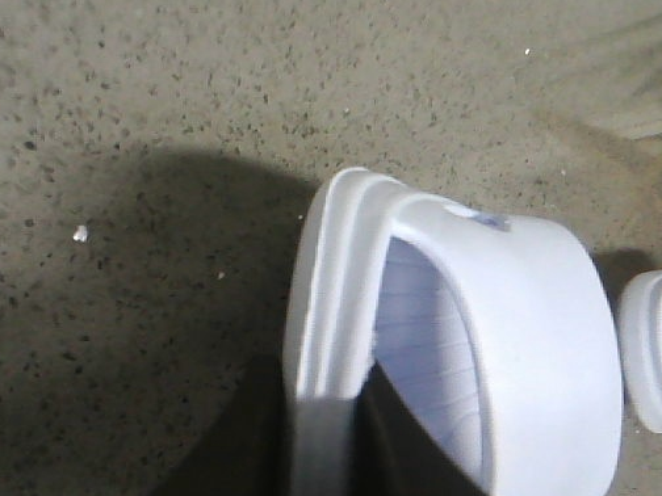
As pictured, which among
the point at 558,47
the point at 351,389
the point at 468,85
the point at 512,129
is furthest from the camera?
the point at 558,47

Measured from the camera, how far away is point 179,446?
0.181 m

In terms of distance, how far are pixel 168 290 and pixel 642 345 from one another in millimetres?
273

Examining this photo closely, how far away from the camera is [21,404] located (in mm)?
151

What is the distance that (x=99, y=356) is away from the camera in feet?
0.546

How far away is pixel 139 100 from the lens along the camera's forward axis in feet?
0.608

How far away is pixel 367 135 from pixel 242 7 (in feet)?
0.241

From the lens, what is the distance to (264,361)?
0.109 meters

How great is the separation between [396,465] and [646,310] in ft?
1.055

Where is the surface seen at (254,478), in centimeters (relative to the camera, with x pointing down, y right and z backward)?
(2.7, -0.9, -7.6)

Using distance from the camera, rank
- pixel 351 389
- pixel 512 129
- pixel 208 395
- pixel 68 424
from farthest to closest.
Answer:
pixel 512 129 > pixel 208 395 > pixel 68 424 > pixel 351 389

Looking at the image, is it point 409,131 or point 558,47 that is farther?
point 558,47

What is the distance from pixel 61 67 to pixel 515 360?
13.5cm

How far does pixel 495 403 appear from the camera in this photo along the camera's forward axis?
0.136 metres

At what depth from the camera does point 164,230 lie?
186 mm

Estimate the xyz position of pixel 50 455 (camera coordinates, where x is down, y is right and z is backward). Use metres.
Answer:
(0.049, -0.066, -0.155)

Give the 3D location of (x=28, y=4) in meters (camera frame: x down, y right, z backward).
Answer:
(-0.063, -0.078, -0.164)

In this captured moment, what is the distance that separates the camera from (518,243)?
162 mm

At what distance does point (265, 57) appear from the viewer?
0.227 metres

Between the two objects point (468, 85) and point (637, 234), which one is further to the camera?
point (637, 234)

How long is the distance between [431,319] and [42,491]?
99 millimetres

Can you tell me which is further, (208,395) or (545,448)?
(208,395)
